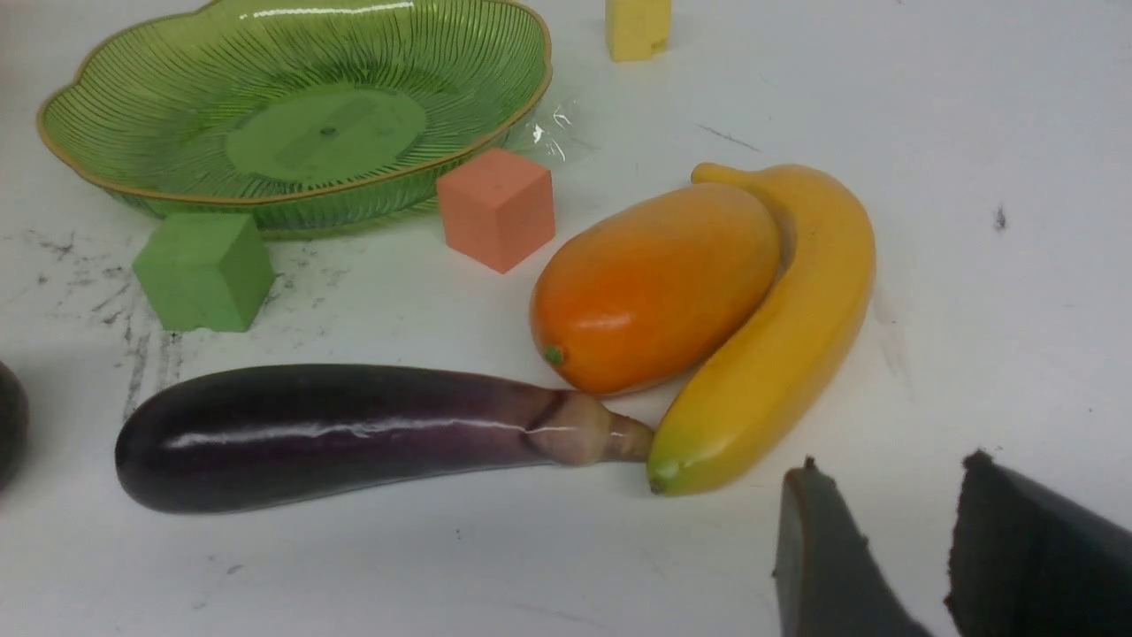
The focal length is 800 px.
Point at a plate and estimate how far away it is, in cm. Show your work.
Location: (354, 199)
Endpoints: (37, 119), (523, 119)
Size in pixels = 523 - 37 = 486 px
Real size ≈ 22.6 cm
Distance = focal length × real size / size in pixels = 800 × 22.6 / 486 = 37.2 cm
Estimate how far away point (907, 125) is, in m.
0.428
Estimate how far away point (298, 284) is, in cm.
34.7
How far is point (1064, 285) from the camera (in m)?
0.331
